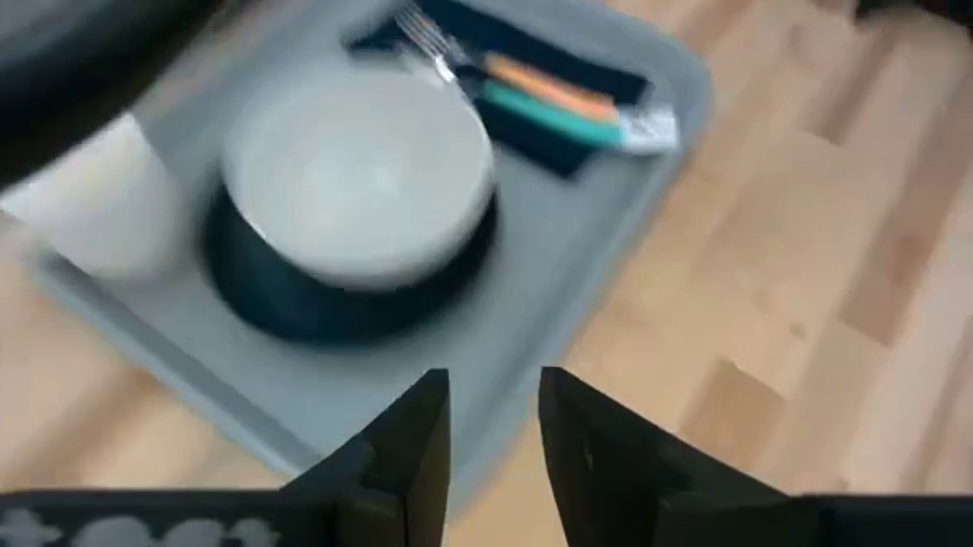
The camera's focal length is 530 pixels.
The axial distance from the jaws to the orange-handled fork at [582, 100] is 35 centimetres.
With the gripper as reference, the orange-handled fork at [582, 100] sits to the right.
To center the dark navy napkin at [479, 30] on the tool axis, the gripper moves 1 centimetre right and 12 centimetres up.
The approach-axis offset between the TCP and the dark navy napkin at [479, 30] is 43 centimetres.
